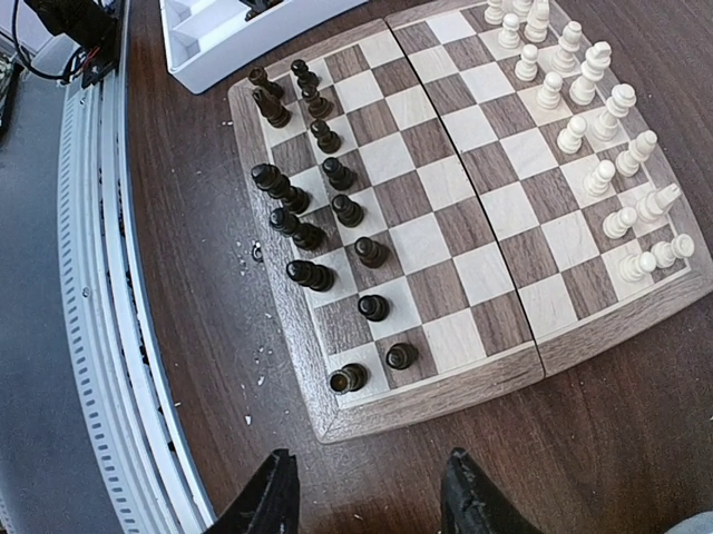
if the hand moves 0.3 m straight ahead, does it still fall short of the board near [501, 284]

No.

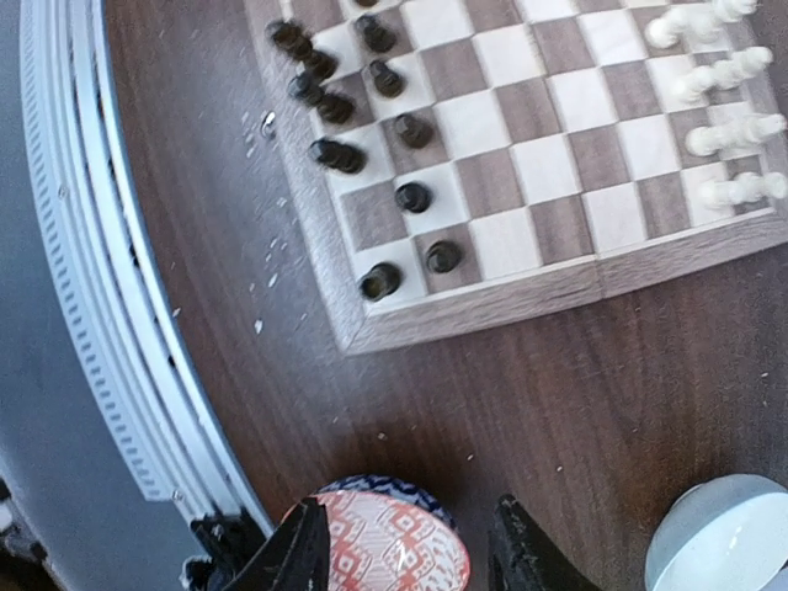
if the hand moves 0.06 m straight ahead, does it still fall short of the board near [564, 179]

Yes.

